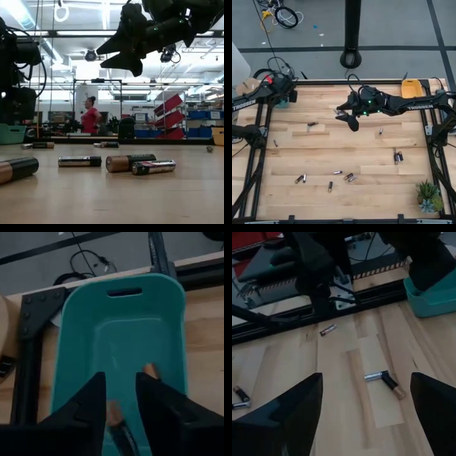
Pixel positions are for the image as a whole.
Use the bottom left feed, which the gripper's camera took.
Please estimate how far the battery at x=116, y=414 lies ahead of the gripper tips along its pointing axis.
approximately 58mm
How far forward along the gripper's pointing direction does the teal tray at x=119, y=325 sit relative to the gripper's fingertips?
approximately 119mm
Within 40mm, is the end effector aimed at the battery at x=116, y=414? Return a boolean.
false
